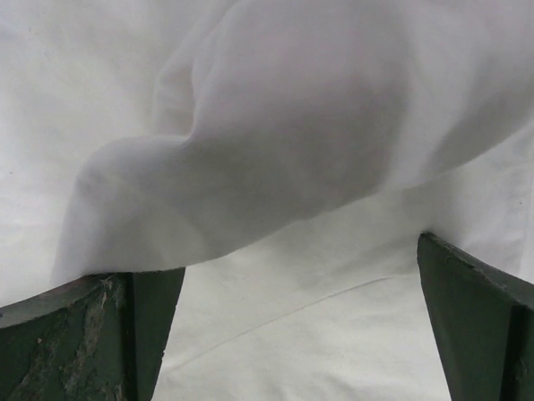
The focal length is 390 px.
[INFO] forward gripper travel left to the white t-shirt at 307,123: 2.0 cm
